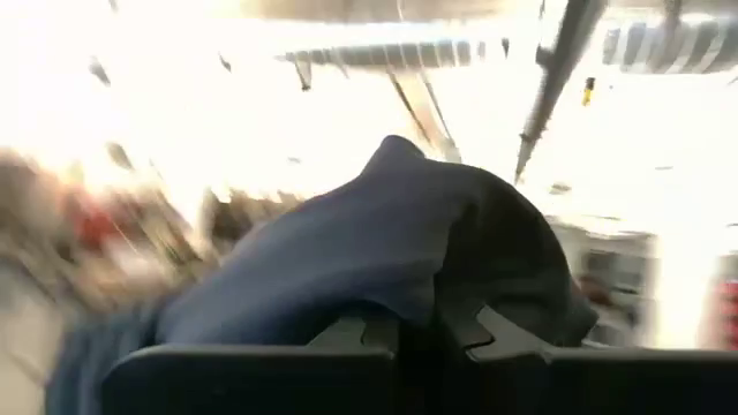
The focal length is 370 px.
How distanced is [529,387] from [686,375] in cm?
1.4

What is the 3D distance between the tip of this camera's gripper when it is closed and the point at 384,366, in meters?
0.076

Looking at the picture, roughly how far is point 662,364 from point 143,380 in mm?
48

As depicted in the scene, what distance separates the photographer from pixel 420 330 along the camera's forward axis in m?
0.081

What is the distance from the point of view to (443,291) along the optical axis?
0.083 m

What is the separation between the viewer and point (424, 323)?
8.1cm

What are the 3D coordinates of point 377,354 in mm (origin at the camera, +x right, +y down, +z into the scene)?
(1, 13, 34)

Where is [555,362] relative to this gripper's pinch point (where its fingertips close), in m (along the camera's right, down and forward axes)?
(0.007, -0.005, -0.074)

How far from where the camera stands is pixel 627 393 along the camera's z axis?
3.5cm

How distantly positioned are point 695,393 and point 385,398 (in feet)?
0.095

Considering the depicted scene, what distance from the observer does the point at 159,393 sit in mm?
35

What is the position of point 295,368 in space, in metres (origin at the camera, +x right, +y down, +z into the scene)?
(-0.007, 0.015, 0.035)

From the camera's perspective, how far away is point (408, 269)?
90mm

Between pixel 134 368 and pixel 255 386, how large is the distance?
0.012 metres

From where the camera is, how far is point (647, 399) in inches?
1.38

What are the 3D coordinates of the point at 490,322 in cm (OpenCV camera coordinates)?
(2.1, 2.0, 6.7)

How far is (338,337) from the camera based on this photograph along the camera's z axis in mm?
62

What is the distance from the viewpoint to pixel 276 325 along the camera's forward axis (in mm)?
90
